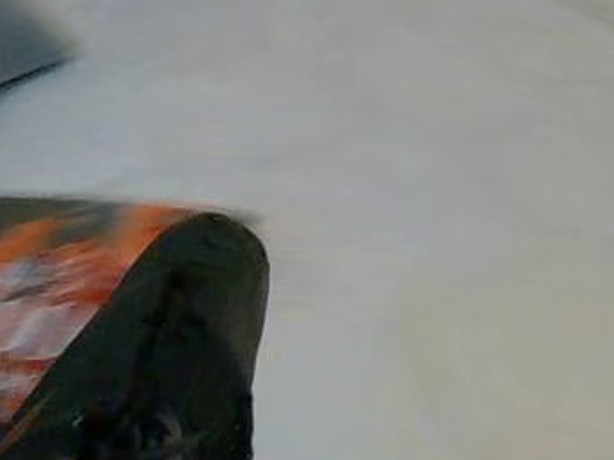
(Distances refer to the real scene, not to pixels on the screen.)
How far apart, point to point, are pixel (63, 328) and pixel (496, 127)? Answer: 24.0 centimeters
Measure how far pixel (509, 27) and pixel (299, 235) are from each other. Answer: 24.8 centimeters
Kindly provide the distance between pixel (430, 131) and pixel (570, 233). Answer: 10.1 centimeters
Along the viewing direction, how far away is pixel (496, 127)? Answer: 38.8 centimeters
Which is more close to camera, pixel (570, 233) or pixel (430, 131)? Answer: pixel (570, 233)
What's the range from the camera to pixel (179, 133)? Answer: 39.2 centimeters
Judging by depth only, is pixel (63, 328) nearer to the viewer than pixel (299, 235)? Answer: yes
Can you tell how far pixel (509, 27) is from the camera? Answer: 47.6 centimeters
